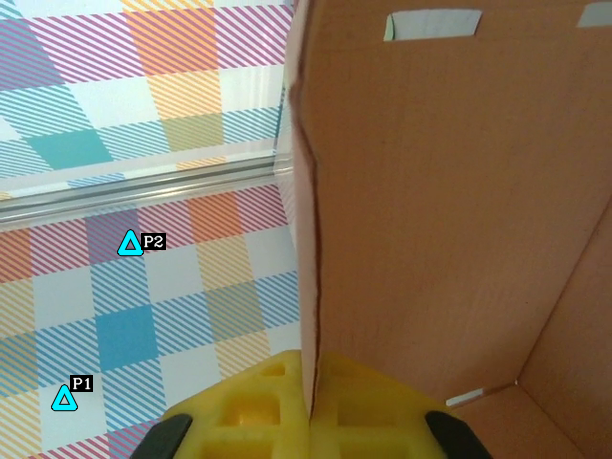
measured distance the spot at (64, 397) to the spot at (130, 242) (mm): 254
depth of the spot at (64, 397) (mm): 559
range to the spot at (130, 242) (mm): 650
